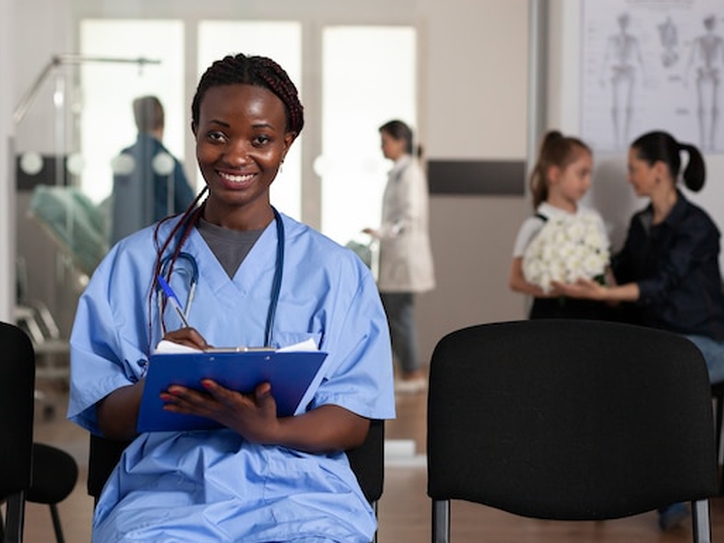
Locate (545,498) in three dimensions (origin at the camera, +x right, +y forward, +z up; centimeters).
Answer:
(31, 221, -38)

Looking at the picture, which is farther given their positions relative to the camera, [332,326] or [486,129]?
[486,129]

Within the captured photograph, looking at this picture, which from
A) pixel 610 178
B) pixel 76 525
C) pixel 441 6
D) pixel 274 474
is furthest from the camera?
pixel 441 6

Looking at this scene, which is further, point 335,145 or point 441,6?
point 441,6

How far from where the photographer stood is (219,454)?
75.7 inches

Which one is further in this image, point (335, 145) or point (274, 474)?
point (335, 145)

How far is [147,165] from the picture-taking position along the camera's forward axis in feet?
16.9

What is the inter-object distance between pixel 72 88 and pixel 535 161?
72.1 inches

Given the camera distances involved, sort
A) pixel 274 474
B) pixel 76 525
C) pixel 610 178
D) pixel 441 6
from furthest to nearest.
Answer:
pixel 441 6, pixel 610 178, pixel 76 525, pixel 274 474

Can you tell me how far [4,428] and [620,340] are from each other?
1.05m

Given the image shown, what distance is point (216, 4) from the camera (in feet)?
16.8

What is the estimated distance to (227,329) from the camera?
6.48 feet

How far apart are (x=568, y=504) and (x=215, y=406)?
708mm

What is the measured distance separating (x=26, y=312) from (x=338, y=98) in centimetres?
151

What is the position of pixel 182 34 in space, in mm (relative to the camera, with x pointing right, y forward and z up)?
(-701, 5154, 927)

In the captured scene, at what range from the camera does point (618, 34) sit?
16.3 ft

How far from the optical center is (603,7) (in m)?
4.96

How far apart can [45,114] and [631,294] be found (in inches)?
93.9

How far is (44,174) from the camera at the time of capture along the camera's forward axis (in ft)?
16.9

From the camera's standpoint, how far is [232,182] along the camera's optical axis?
201cm

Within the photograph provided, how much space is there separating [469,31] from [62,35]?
10.2 ft

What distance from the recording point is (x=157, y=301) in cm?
200

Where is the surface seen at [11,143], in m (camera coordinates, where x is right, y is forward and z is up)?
(-1.30, 4.88, 0.48)
